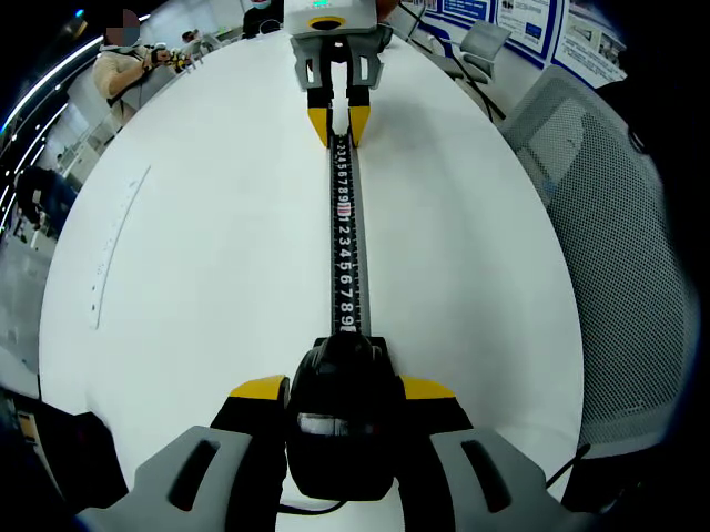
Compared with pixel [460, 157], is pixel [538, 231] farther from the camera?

No

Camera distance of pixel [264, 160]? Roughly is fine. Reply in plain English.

I'd estimate 25 centimetres.

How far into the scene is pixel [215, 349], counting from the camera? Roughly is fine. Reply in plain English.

It's 17 centimetres away.

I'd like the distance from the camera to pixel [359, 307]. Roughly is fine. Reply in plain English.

It's roughly 17 centimetres from the lens.

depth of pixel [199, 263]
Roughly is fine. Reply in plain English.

Pixel [199, 263] sits about 20 centimetres away.

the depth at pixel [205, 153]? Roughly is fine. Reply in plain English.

It's roughly 27 centimetres from the lens.

